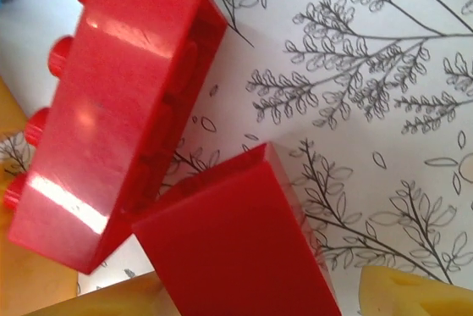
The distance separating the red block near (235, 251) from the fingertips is 0.030 m.
